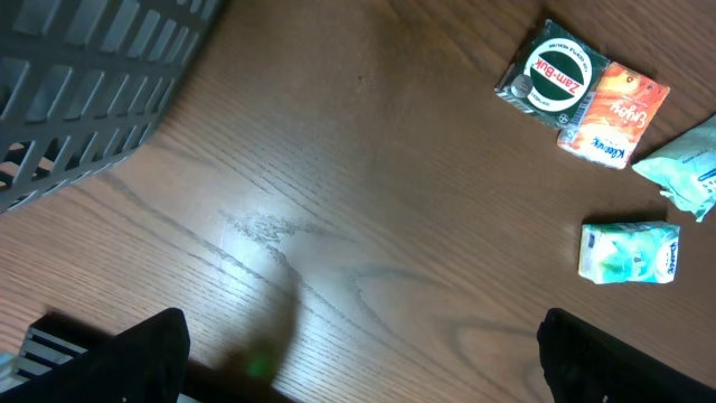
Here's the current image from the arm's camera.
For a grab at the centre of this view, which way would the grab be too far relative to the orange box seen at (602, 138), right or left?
left
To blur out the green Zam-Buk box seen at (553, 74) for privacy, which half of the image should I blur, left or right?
right
